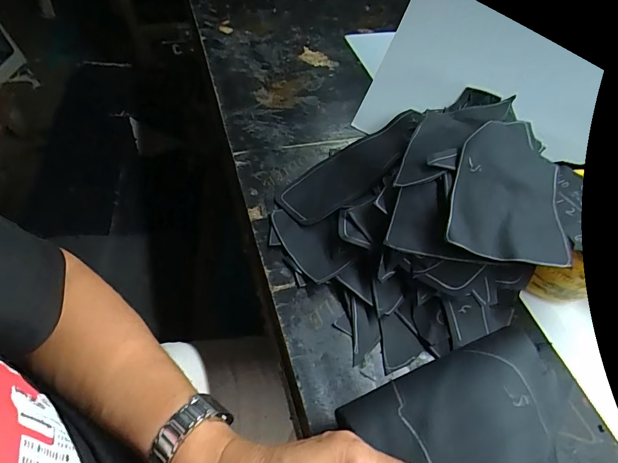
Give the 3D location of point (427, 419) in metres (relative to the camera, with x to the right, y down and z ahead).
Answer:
(0.072, 0.115, 0.233)

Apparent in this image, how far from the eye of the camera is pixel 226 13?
67.0cm

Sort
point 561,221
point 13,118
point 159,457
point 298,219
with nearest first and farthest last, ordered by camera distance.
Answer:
point 159,457
point 561,221
point 298,219
point 13,118

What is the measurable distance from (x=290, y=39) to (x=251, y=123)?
0.182 metres

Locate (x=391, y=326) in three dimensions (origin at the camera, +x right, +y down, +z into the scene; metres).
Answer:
(0.071, 0.082, 0.328)

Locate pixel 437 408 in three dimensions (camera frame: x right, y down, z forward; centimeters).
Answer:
(7.9, 10.9, 23.5)

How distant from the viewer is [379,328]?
32.6 centimetres

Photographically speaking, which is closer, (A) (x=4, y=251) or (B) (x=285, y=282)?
(A) (x=4, y=251)

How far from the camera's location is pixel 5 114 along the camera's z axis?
56.54 inches

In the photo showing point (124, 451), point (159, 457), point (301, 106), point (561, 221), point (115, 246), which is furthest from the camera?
point (115, 246)

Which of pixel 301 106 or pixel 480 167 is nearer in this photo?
pixel 480 167

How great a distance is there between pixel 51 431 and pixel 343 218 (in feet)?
0.845

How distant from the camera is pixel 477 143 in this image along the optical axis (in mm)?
314

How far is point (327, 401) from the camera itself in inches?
11.49

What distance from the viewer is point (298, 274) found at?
1.142ft

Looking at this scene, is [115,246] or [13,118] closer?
[115,246]

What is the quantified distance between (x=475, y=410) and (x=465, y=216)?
0.138 m

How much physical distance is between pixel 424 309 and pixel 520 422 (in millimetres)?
118

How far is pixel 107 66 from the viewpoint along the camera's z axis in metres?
0.916

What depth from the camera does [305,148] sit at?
0.449 meters

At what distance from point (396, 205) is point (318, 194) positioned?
0.101 meters

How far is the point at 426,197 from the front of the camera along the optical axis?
315 millimetres

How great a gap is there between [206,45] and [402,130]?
35.2 centimetres
